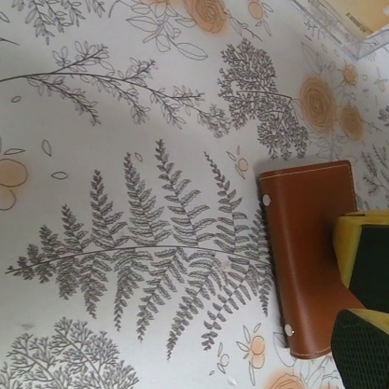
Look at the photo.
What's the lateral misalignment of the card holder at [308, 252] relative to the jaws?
About 8.4 cm right.

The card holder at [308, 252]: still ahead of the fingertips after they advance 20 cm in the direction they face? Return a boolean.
false

